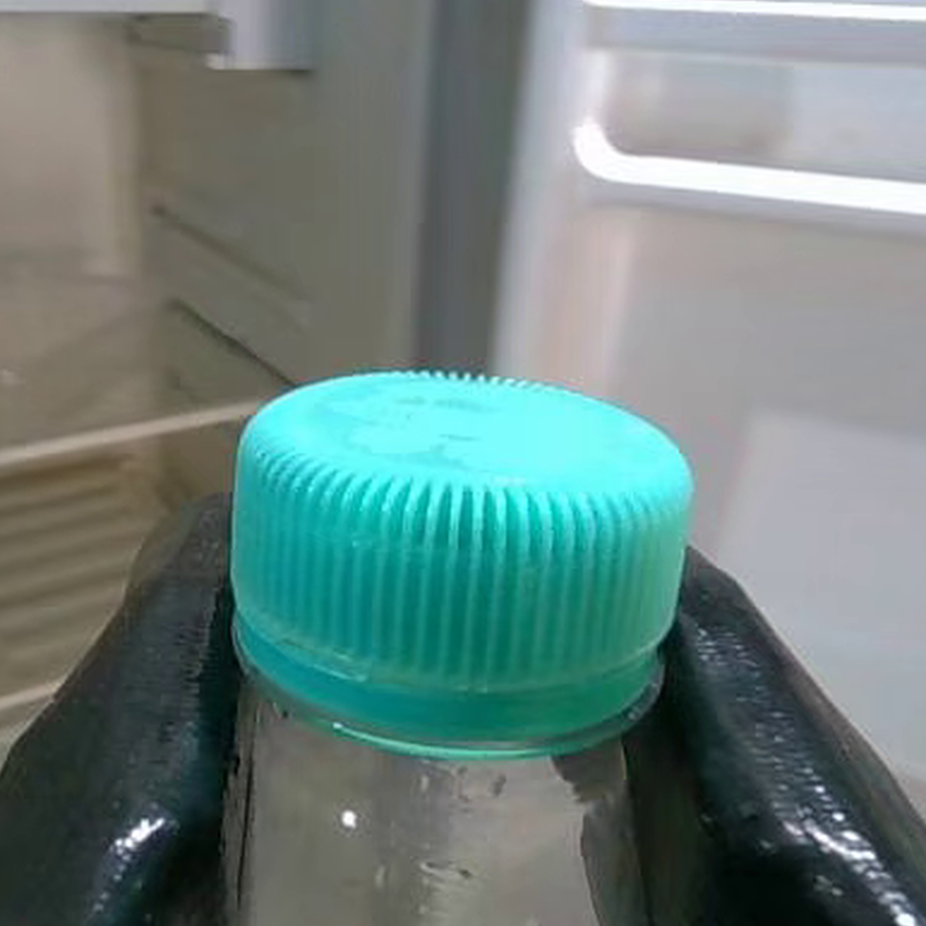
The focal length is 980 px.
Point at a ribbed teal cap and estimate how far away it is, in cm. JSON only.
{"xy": [459, 545], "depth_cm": 5.9}
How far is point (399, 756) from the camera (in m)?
0.065
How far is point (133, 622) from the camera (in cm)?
7.0
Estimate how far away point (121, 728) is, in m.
0.060
